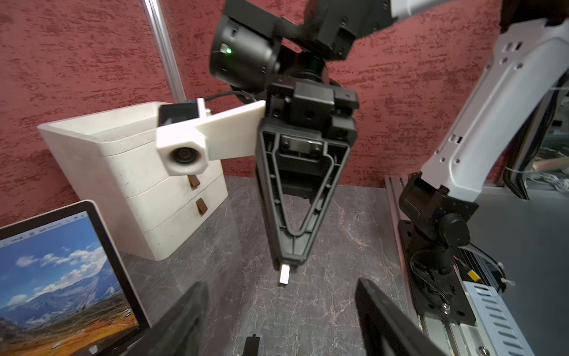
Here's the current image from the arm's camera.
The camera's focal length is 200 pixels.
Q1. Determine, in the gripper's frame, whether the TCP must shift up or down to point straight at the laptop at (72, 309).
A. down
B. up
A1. A

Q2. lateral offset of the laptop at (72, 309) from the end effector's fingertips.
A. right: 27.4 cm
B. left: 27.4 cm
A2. B

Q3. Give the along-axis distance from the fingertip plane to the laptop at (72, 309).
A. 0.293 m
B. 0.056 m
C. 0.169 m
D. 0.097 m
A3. D

